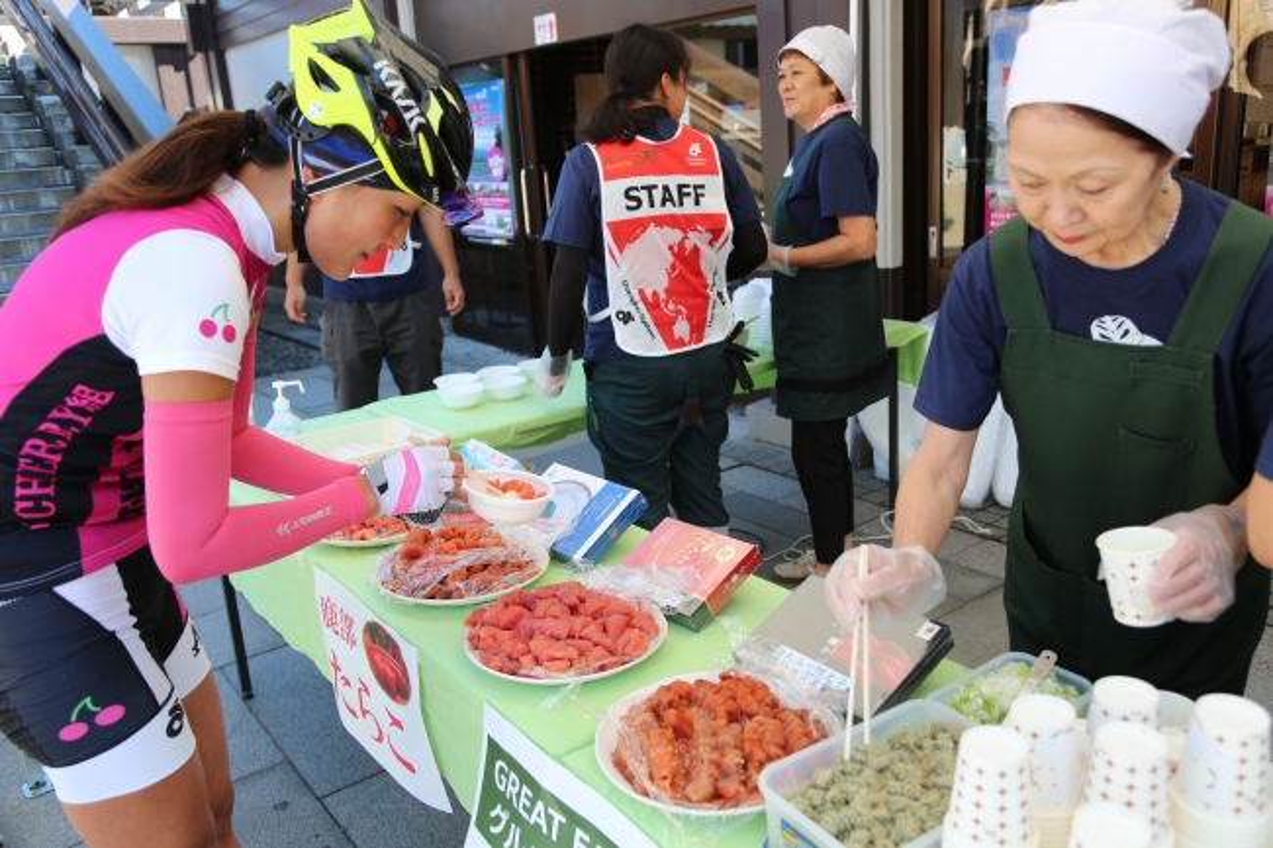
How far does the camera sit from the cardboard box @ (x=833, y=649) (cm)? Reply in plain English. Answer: The distance from the camera to the cardboard box @ (x=833, y=649) is 153.6 cm.
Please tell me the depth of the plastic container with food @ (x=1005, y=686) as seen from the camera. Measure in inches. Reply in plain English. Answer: Measured from the camera, the plastic container with food @ (x=1005, y=686) is 53.0 in away.
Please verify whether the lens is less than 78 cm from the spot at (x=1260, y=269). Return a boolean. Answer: false
